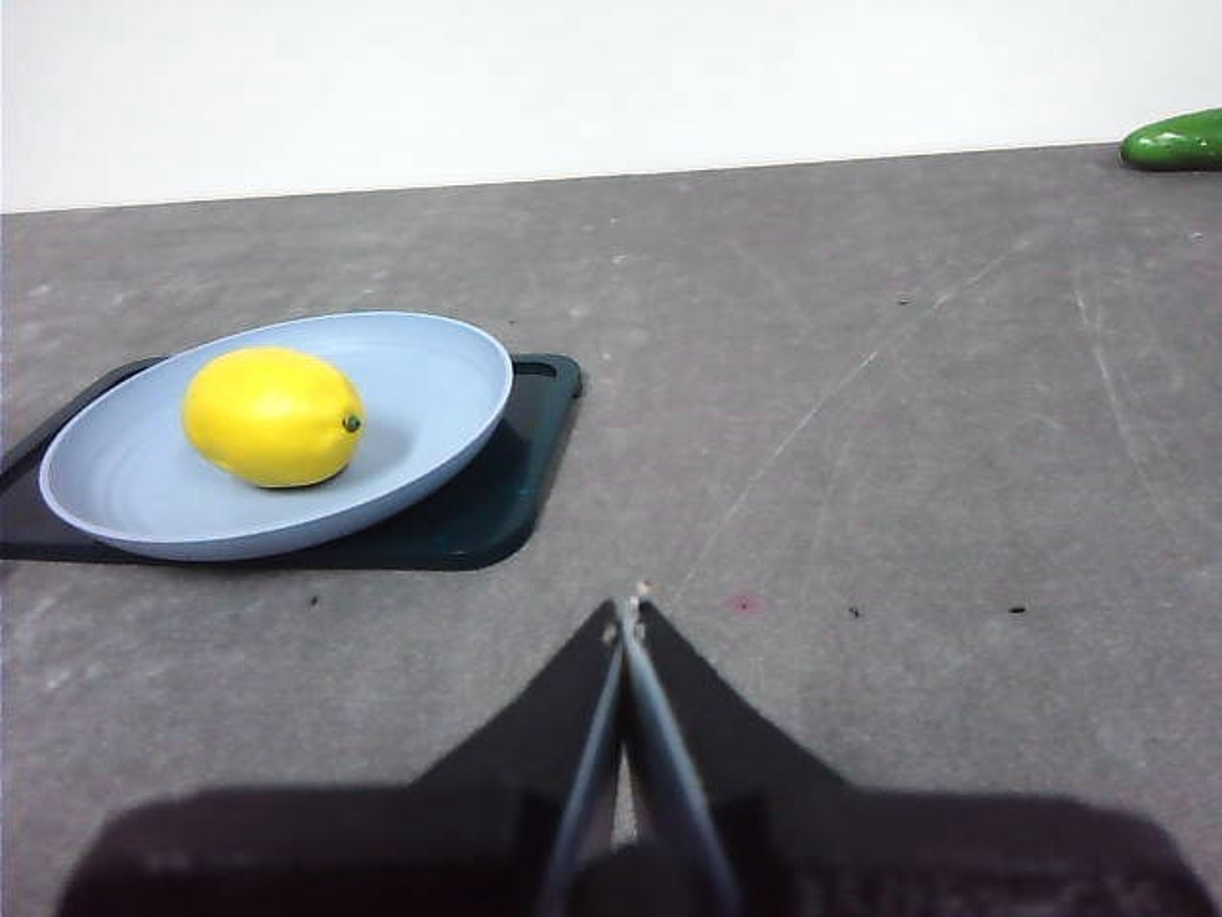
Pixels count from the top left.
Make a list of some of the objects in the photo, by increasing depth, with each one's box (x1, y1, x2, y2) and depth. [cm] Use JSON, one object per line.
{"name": "black tray", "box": [0, 353, 580, 569], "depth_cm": 35.2}
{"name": "light blue plate", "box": [40, 311, 512, 562], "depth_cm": 38.4}
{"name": "green cucumber", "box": [1121, 109, 1222, 170], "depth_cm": 60.6}

